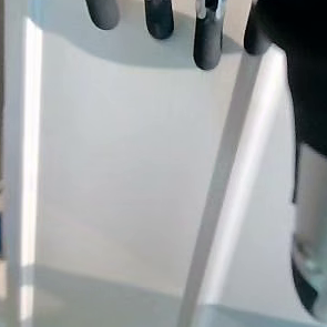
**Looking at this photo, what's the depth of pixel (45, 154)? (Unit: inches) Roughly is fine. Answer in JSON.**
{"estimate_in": 10}

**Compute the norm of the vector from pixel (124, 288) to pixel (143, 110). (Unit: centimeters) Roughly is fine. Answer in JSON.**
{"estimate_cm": 14}

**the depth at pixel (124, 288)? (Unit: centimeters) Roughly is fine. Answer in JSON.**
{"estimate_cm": 26}

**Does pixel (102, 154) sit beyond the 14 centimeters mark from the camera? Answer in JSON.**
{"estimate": true}

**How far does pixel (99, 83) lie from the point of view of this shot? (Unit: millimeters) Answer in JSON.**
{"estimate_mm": 204}

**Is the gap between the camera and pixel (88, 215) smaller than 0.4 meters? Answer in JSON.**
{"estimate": true}

